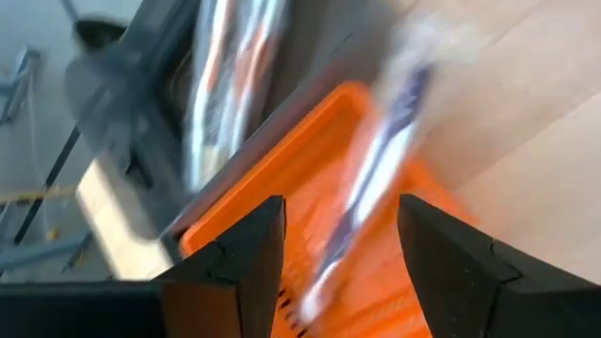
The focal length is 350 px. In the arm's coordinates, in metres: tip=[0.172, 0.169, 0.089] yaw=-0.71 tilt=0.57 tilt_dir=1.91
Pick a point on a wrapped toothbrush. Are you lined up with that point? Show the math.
Wrapped toothbrush: pixel (364, 191)
Going straight down, the gripper lands at: (383, 183)
Offset right in the image ≈ -0.010 m
Offset up in the image ≈ -0.005 m
Image right, in the arm's axes = (cos(yaw), sin(yaw)) = (cos(-0.71), sin(-0.71)) = (0.758, -0.652)
Image up, in the arm's axes = (-sin(yaw), cos(yaw)) = (0.652, 0.758)
Move = offset right * image right + offset up * image up = -0.010 * (0.758, -0.652) + (-0.005) * (0.652, 0.758) = (-0.011, 0.003) m
Target = tip + move = (0.172, 0.169) + (-0.011, 0.003) = (0.161, 0.172) m
Length of the move = sqrt((-0.011)^2 + 0.003^2) = 0.011 m
Lined up (within 0.02 m)? 0.011 < 0.02, so yes
